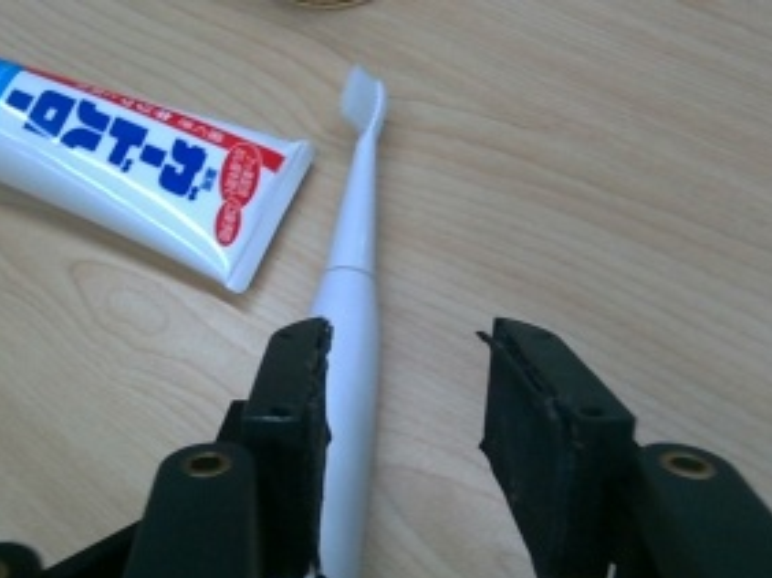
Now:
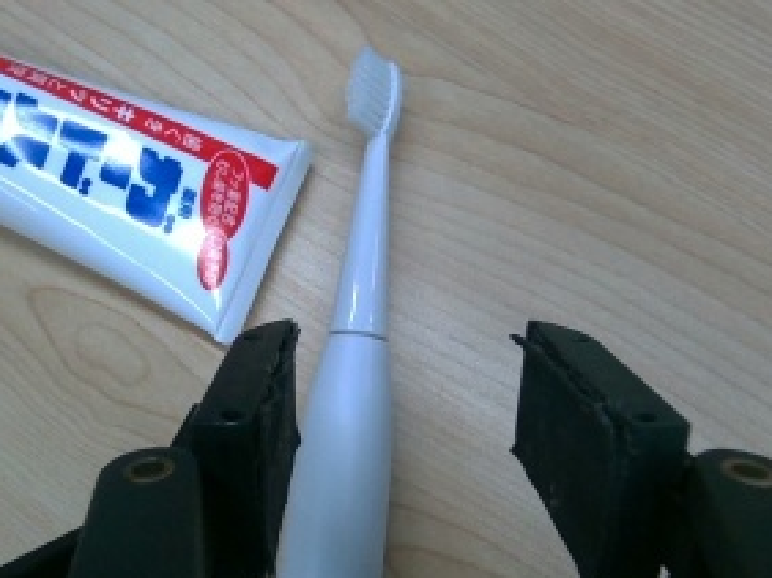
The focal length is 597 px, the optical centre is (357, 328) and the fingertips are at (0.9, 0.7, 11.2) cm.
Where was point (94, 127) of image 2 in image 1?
[138, 123]
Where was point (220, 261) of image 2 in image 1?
[234, 223]
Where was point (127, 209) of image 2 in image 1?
[159, 182]
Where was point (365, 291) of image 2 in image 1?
[356, 237]
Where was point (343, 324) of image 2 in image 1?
[336, 262]
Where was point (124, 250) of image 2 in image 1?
[153, 216]
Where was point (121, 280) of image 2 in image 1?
[148, 242]
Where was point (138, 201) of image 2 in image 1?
[169, 176]
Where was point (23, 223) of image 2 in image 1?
[71, 199]
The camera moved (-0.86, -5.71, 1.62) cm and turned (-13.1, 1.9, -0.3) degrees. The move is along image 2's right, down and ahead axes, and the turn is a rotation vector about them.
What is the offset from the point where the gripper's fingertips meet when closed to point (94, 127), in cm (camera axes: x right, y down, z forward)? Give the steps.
Match in image 1: (138, 123)
Lens distortion: small
Corrected for the turn = (138, 123) rotated by (13.1, -1.9, 0.3) degrees = (89, -52)
Shift in y = -52 - 127 = -179 px
Pixels from centre = -52 - 328 = -380 px
Depth = (focal length · move down - pixels from centre · move ahead) / shift = (597 · (-5.71) - (-380) · 1.62) / (-179) = (-3408.87 - (-615.6)) / (-179) = -2793.27 / (-179) = 15.6 cm
Right of the camera = (x - centre x) · depth / focal length = (94 - 357) · 15.6 / 597 = -6.9 cm
Down from the camera = (y - centre y) · depth / focal length = (127 - 328) · 15.6 / 597 = -5.3 cm
From the fingertips = (right, down, depth) - fingertips = (-6.9, -5.3, 15.6) - (0.9, 0.7, 11.2) = (-7.8, -6.0, 4.4) cm
Would closing now pinch that exact spot? no
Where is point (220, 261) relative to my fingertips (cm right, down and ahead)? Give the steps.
Match in image 1: (234, 223)
Lens distortion: small
Corrected for the turn = (234, 223) rotated by (13.1, -1.9, 0.3) degrees = (205, 71)
Shift in y = 71 - 261 = -190 px
Pixels from centre = 71 - 328 = -257 px
Depth = (focal length · move down - pixels from centre · move ahead) / shift = (597 · (-5.71) - (-257) · 1.62) / (-190) = (-3408.87 - (-416.34)) / (-190) = -2992.53 / (-190) = 15.8 cm
Right of the camera = (x - centre x) · depth / focal length = (220 - 357) · 15.8 / 597 = -3.6 cm
Down from the camera = (y - centre y) · depth / focal length = (261 - 328) · 15.8 / 597 = -1.8 cm
From the fingertips = (right, down, depth) - fingertips = (-3.6, -1.8, 15.8) - (0.9, 0.7, 11.2) = (-4.5, -2.5, 4.6) cm
Would closing now pinch that exact spot? no
